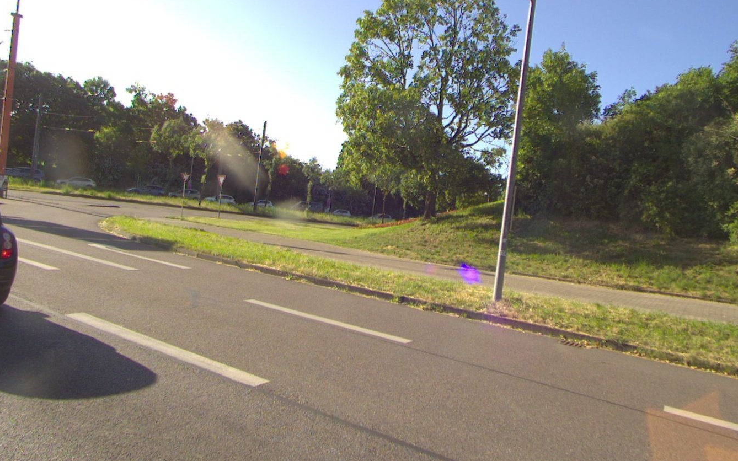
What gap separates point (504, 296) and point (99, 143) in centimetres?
6982

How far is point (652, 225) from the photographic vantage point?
19129mm

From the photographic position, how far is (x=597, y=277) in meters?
16.3

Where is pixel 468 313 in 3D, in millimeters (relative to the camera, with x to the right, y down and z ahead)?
(1826, 1475, 10152)

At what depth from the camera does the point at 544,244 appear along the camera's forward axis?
19717 millimetres

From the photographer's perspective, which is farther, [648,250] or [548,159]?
[548,159]

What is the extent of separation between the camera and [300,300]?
9634 millimetres

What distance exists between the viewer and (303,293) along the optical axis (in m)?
10.4

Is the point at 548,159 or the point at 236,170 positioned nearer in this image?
the point at 548,159

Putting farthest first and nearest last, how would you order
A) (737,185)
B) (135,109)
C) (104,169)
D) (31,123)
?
(135,109) > (104,169) > (31,123) > (737,185)

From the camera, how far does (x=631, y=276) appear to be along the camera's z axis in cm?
1619

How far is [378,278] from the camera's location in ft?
40.8

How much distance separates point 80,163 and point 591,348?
244 ft

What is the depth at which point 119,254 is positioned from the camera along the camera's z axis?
41.7ft

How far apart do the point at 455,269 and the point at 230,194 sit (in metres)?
65.7

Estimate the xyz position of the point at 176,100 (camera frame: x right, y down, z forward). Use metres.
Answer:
(-28.36, -18.38, 78.95)

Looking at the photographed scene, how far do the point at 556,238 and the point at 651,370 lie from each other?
1261 cm

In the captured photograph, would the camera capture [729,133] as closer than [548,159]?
Yes

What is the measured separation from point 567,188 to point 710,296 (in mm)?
7663

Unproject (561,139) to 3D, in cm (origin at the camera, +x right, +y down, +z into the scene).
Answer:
(748, -340, 2131)

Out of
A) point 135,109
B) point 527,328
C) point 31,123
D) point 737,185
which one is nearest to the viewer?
point 527,328

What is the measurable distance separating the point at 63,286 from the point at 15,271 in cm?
202

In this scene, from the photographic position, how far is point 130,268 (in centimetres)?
1090
